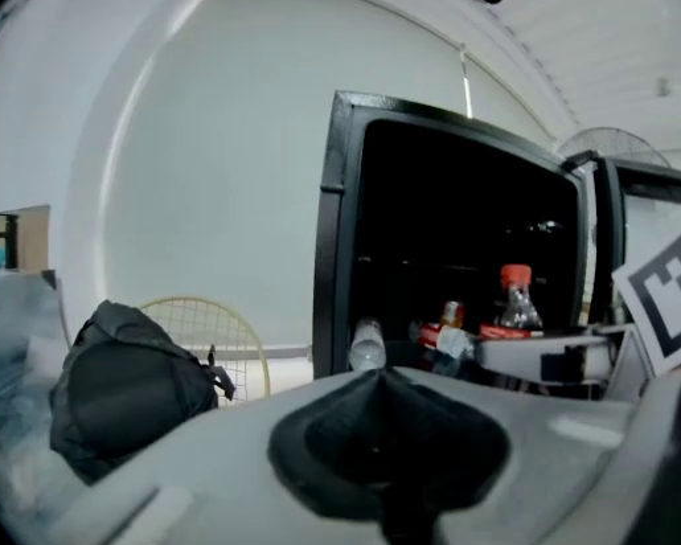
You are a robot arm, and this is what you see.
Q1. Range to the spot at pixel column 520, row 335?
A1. about 124 mm

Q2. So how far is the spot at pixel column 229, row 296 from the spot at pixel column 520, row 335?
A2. about 838 mm

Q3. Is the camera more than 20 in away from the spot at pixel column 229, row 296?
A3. yes

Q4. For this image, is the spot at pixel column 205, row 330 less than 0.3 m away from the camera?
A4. no

